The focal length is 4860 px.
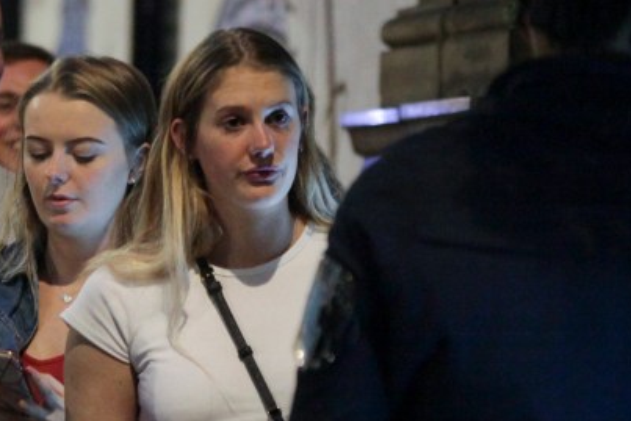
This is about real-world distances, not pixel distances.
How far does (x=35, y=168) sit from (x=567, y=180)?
379 centimetres

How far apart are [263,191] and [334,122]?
7.24 meters

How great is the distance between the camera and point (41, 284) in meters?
9.92

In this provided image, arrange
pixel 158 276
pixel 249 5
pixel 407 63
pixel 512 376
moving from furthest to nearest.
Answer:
pixel 249 5 → pixel 407 63 → pixel 158 276 → pixel 512 376

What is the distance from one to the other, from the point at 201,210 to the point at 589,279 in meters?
2.92

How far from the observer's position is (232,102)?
28.8 ft

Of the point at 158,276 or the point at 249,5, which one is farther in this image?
the point at 249,5

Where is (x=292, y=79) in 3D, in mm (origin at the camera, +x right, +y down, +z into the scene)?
(-43, -241, 8907)

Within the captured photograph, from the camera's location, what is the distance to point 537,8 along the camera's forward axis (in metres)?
6.29

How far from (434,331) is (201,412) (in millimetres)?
2458

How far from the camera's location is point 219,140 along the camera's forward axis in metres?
8.78

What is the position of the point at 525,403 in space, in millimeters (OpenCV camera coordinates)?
(258, 237, 5984)

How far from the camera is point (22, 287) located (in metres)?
9.82

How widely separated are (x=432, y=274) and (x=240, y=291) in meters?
2.73

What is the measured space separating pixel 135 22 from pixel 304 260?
558 inches

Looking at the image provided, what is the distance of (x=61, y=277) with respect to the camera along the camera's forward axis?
993 centimetres

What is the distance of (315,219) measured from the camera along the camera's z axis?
908cm

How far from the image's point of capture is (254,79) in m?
8.79

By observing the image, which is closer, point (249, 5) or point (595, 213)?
point (595, 213)

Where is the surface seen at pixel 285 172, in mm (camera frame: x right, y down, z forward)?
(-54, -68, 8810)

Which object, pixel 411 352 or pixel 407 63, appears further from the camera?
pixel 407 63

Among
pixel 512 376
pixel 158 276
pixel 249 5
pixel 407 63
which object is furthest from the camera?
pixel 249 5

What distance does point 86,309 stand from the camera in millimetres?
8646
